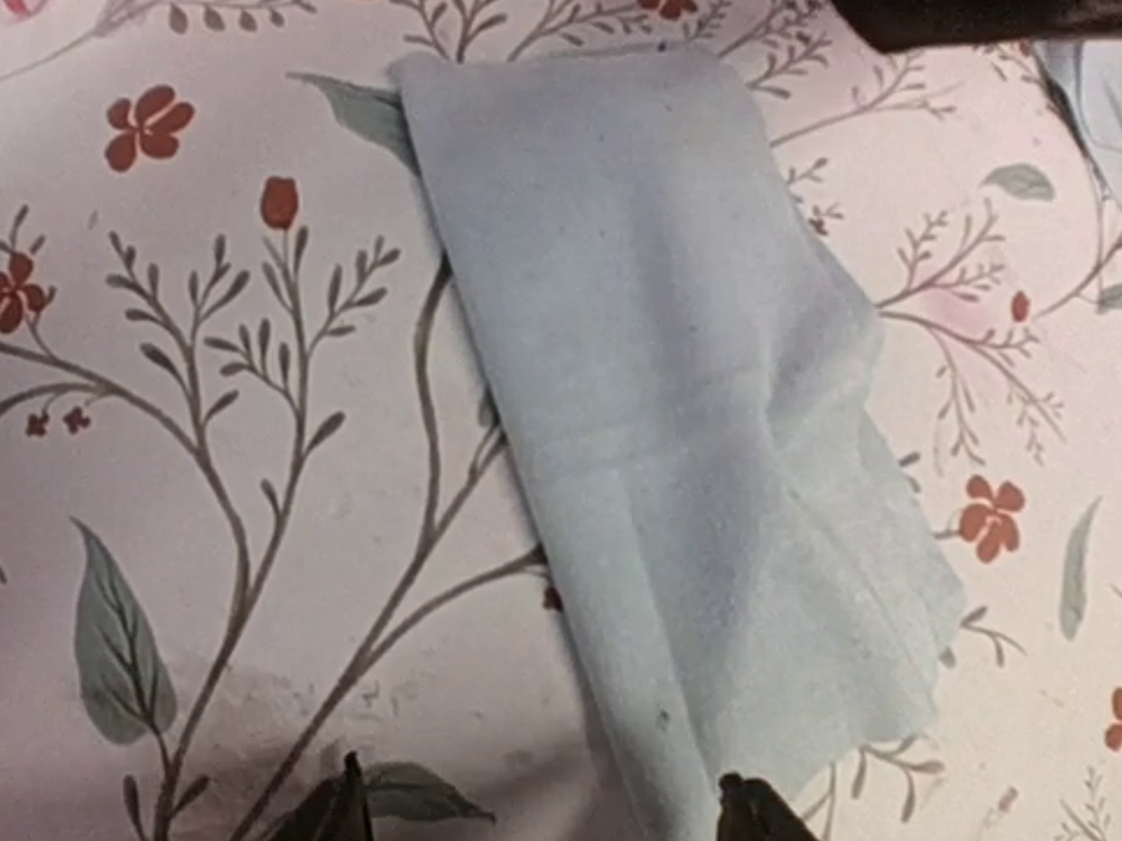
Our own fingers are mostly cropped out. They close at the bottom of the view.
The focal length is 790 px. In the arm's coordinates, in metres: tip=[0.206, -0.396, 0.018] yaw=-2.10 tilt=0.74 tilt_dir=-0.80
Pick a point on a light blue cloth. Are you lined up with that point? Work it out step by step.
Light blue cloth: at (679, 347)
Spot straight below the gripper: (523, 796)
Offset right in the image ≈ 0.025 m
Offset up in the image ≈ 0.069 m
Image right, in the arm's axes = (cos(yaw), sin(yaw)) = (cos(-2.10), sin(-2.10)) = (-0.505, -0.863)
Image up, in the arm's axes = (-sin(yaw), cos(yaw)) = (0.863, -0.505)
Move = offset right * image right + offset up * image up = 0.025 * (-0.505, -0.863) + 0.069 * (0.863, -0.505) = (0.047, -0.056) m
Goal = tip + move = (0.206, -0.396) + (0.047, -0.056) = (0.253, -0.452) m
Length of the move = sqrt(0.047^2 + (-0.056)^2) = 0.073 m
Lined up (within 0.02 m)? 0.073 >= 0.02, so no
